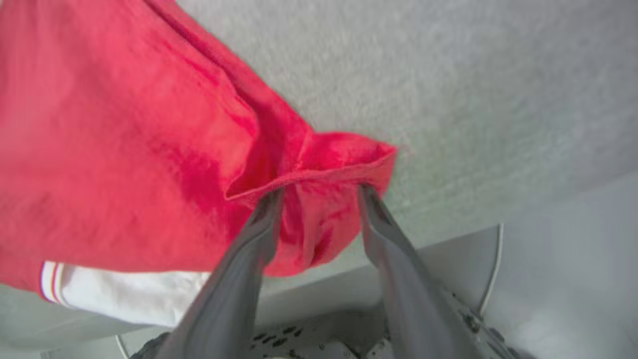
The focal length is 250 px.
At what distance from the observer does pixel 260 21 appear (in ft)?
0.399

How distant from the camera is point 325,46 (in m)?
0.119

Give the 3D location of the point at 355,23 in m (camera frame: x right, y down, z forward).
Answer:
(0.018, -0.073, 0.114)

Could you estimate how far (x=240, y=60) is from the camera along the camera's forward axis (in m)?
0.125

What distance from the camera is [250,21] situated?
123 millimetres

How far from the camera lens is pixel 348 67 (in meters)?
0.119

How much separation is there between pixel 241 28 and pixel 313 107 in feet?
0.182

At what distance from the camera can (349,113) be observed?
0.403 ft

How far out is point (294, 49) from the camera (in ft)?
0.396

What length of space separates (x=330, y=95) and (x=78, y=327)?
0.288 m

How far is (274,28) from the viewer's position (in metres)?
0.121

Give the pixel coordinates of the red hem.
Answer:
(324, 175)

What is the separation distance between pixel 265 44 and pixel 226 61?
0.024 metres

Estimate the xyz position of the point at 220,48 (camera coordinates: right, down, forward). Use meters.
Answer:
(-0.052, -0.068, 0.128)
